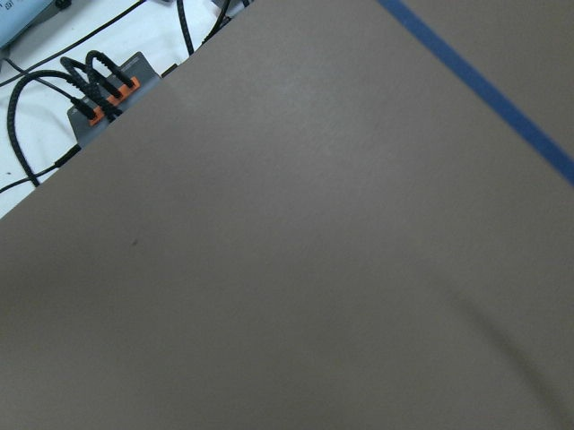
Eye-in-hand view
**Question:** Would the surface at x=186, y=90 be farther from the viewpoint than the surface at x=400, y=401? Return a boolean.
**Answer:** true

